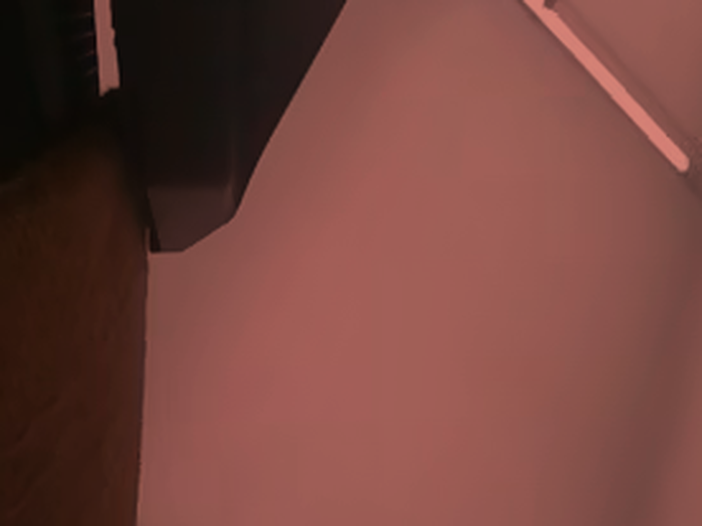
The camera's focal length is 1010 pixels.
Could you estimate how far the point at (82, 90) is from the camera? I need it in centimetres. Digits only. 7.0
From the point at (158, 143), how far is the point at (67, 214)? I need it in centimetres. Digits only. 0.8
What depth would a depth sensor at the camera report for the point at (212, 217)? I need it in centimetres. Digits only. 8.2
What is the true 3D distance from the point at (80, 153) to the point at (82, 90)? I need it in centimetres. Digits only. 0.5
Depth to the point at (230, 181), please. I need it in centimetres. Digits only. 7.7
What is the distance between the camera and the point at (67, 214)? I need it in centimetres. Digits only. 7.0
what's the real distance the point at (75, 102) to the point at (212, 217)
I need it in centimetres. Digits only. 1.7
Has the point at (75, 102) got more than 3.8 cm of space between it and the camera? yes
